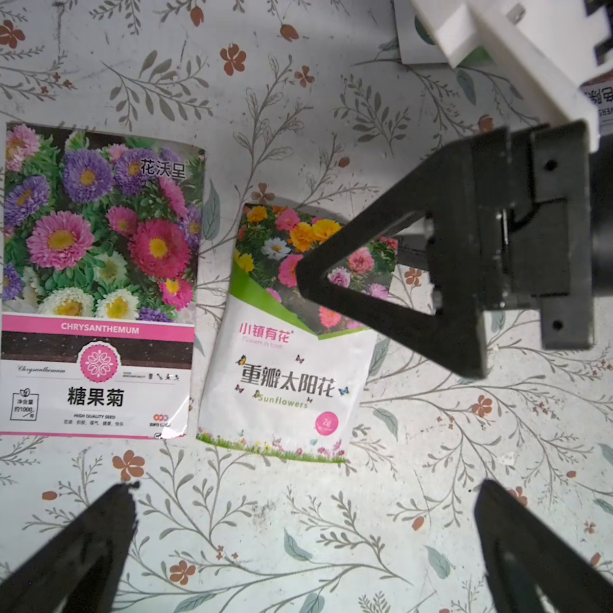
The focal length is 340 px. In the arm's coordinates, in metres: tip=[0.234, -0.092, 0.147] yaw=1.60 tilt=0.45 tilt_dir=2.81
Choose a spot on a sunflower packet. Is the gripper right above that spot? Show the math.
Sunflower packet: at (285, 381)
Going straight down, the gripper lands at: (263, 376)
Offset right in the image ≈ 0.016 m
Offset up in the image ≈ -0.003 m
Image right, in the arm's axes = (cos(yaw), sin(yaw)) = (cos(1.60), sin(1.60)) = (-0.029, 1.000)
Image up, in the arm's axes = (-sin(yaw), cos(yaw)) = (-1.000, -0.029)
Move = offset right × image right + offset up × image up = 0.016 × (-0.029, 1.000) + (-0.003) × (-1.000, -0.029) = (0.003, 0.016) m
Goal = tip + move = (0.234, -0.092) + (0.003, 0.016) = (0.237, -0.076) m
Length of the move = √(0.003² + 0.016²) = 0.016 m
Lined up (within 0.02 m)? 0.016 < 0.02, so yes
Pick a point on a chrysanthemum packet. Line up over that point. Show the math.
Chrysanthemum packet: at (96, 297)
Going straight down, the gripper lands at: (263, 376)
Offset right in the image ≈ -0.103 m
Offset up in the image ≈ 0.050 m
Image right, in the arm's axes = (cos(yaw), sin(yaw)) = (cos(1.60), sin(1.60)) = (-0.029, 1.000)
Image up, in the arm's axes = (-sin(yaw), cos(yaw)) = (-1.000, -0.029)
Move = offset right × image right + offset up × image up = -0.103 × (-0.029, 1.000) + 0.050 × (-1.000, -0.029) = (-0.047, -0.104) m
Goal = tip + move = (0.234, -0.092) + (-0.047, -0.104) = (0.187, -0.196) m
Length of the move = √((-0.047)² + (-0.104)²) = 0.114 m
Already lined up (within 0.02 m)? 0.114 ≥ 0.02, so no
